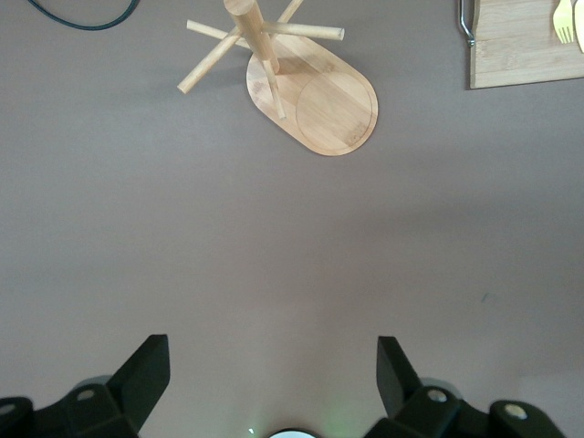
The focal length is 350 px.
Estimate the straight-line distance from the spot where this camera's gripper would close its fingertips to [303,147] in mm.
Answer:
453

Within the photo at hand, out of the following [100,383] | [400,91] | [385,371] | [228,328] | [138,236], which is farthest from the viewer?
[228,328]

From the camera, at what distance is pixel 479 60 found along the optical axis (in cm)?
52.5

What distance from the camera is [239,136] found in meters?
0.57

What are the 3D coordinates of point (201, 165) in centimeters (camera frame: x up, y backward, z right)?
(9.5, -58.7, -15.5)

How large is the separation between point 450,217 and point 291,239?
27.3cm

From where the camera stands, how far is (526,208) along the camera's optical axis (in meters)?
0.59

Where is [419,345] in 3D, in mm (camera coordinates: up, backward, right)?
(-229, -658, 232)

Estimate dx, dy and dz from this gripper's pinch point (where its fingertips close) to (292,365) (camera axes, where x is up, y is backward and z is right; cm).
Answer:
(-21.0, -51.0, 0.6)

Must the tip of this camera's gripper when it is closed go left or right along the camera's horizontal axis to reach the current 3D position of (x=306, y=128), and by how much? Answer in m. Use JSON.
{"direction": "right", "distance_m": 0.028}

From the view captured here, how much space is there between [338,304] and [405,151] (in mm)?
290

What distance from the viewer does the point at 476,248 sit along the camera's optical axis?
0.61 m

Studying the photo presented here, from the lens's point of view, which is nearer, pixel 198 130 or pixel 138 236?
pixel 198 130

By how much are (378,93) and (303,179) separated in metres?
0.18

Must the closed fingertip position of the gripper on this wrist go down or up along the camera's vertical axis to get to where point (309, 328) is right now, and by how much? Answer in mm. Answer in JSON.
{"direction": "down", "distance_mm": 134}

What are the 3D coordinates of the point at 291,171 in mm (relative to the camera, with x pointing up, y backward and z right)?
(86, -586, -6)

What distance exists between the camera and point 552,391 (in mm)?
676

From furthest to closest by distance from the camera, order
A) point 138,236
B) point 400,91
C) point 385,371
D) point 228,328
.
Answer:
point 228,328
point 138,236
point 400,91
point 385,371

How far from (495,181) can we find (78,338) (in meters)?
0.81

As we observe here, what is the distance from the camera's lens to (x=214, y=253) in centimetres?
62.2

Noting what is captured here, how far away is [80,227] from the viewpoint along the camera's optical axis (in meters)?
0.62

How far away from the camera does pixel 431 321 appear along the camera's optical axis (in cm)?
64.6

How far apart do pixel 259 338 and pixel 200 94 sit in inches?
17.39

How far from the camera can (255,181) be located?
591 millimetres

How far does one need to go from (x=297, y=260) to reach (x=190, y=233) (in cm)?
19.2

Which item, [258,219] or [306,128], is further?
[258,219]
